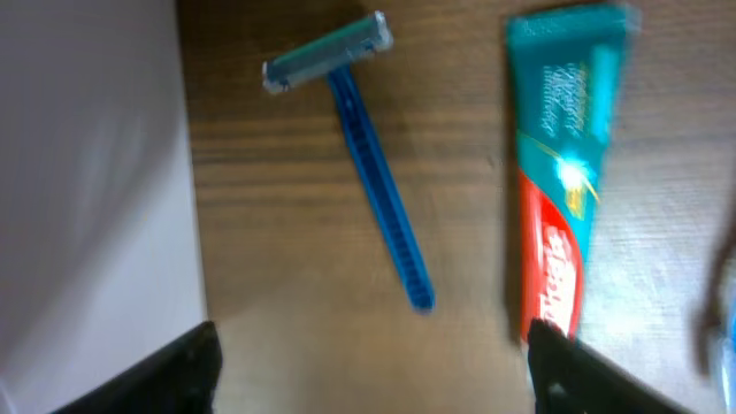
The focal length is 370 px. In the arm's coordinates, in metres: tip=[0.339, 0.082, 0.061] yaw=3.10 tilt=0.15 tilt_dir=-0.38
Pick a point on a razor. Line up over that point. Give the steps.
Razor: pixel (323, 58)
Going straight down, the gripper lands at: (387, 235)
Offset right in the image ≈ -0.021 m
Offset up in the image ≈ 0.067 m
Image right, in the arm's axes = (cos(yaw), sin(yaw)) = (cos(3.10), sin(3.10)) = (-0.999, 0.042)
Image up, in the arm's axes = (-sin(yaw), cos(yaw)) = (-0.042, -0.999)
Move = offset right × image right + offset up × image up = -0.021 × (-0.999, 0.042) + 0.067 × (-0.042, -0.999) = (0.018, -0.068) m
New position = tip + move = (0.339, 0.082) + (0.018, -0.068) = (0.357, 0.014) m
Distance to move = √(0.018² + (-0.068)²) = 0.070 m
Lined up before the move (within 0.02 m)? 0.070 ≥ 0.02, so no
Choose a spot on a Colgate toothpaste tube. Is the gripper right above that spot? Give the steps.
Colgate toothpaste tube: pixel (568, 41)
Going straight down, the gripper lands at: (387, 235)
Offset right in the image ≈ 0.055 m
Offset up in the image ≈ 0.073 m
Image right, in the arm's axes = (cos(yaw), sin(yaw)) = (cos(3.10), sin(3.10)) = (-0.999, 0.042)
Image up, in the arm's axes = (-sin(yaw), cos(yaw)) = (-0.042, -0.999)
Move = offset right × image right + offset up × image up = 0.055 × (-0.999, 0.042) + 0.073 × (-0.042, -0.999) = (-0.058, -0.071) m
New position = tip + move = (0.339, 0.082) + (-0.058, -0.071) = (0.281, 0.011) m
Distance to move = √((-0.058)² + (-0.071)²) = 0.092 m
Lined up (within 0.02 m)? 0.092 ≥ 0.02, so no
